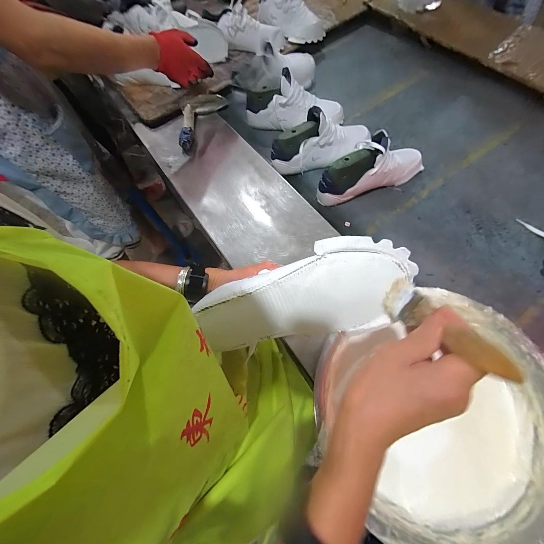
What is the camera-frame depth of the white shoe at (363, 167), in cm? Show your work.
Opposite edges: (325, 206), (407, 148)
Actual span across the line of sight ≈ 23.9 cm
Span in the image = √((407 - 325)² + (206 - 148)²) = 100 px
Focal length ≈ 240 px
Distance = focal length × actual span / span in the image = 240 × 23.9 / 100 = 57.4 cm
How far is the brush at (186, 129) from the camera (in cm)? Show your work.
Opposite edges: (188, 103), (187, 155)
Actual span across the line of sight ≈ 14.7 cm
Span in the image = √((188 - 187)² + (155 - 103)²) = 52 px
Distance = focal length × actual span / span in the image = 240 × 14.7 / 52 = 67.8 cm
